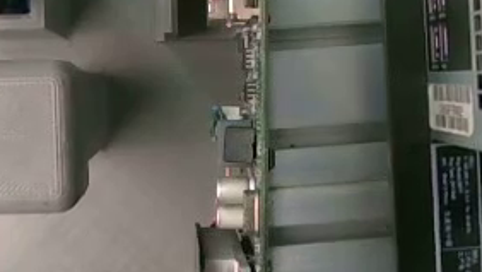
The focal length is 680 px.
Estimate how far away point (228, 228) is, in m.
0.158
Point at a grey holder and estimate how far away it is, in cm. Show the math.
Position in the image: (14, 127)
Edge pixels: (17, 62), (17, 212)
Apparent span = 212 - 62 = 150 px
Actual span ≈ 2.8 cm
Depth = focal length × actual span / apparent span = 680 × 2.8 / 150 = 12.7 cm
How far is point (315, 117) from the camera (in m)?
0.272
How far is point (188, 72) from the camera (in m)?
0.266
